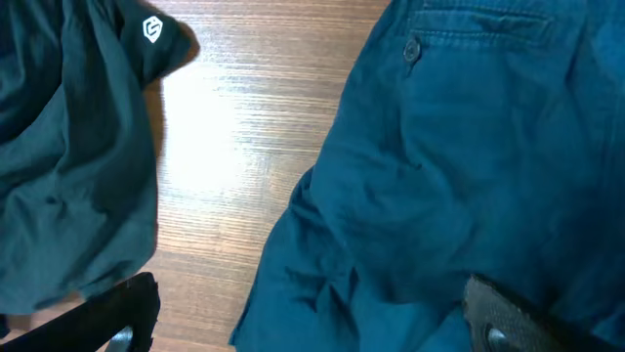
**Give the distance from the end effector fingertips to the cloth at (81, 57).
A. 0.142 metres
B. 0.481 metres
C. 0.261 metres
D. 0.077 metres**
C

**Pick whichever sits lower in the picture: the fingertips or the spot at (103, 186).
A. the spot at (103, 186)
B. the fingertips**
B

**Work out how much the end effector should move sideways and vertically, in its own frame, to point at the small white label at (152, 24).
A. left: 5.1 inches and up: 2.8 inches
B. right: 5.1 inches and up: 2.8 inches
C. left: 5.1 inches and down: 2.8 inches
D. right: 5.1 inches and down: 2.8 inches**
A

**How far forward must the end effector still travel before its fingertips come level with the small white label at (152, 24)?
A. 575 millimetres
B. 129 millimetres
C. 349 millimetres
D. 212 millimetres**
D

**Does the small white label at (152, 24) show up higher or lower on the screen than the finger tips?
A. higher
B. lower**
A

